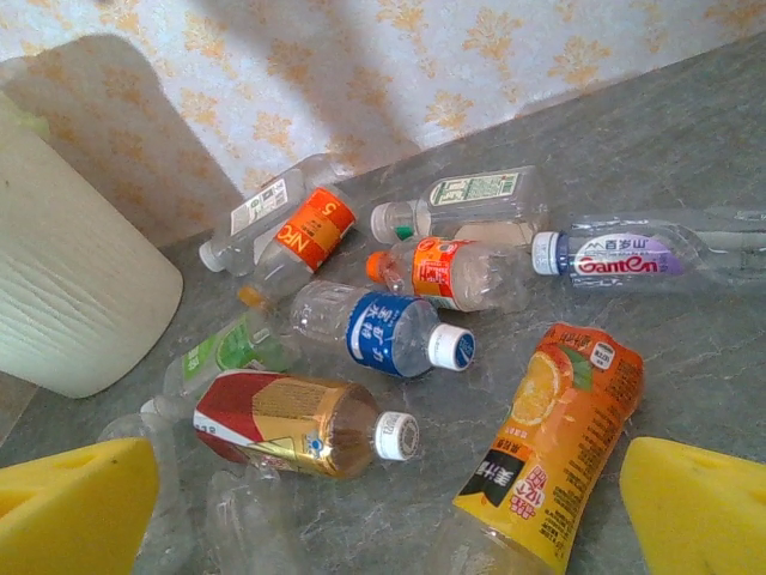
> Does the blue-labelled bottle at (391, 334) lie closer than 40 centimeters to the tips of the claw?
yes
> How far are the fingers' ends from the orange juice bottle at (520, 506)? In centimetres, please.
The orange juice bottle at (520, 506) is 17 centimeters away.
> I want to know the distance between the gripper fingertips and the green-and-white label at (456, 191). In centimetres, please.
Distance is 34 centimeters.
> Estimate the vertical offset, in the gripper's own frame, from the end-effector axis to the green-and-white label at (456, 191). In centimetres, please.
For the arm to point straight at the green-and-white label at (456, 191), its up/down shift in the gripper's frame is 3 centimeters down.
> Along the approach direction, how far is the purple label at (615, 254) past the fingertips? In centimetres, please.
The purple label at (615, 254) is 21 centimeters ahead.
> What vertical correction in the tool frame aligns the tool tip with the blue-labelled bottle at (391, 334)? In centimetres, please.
The TCP, moving up or down in the tool frame to center on the blue-labelled bottle at (391, 334), needs to go 11 centimeters down.
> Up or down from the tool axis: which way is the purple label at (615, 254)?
In gripper coordinates, the vertical direction toward the purple label at (615, 254) is down.
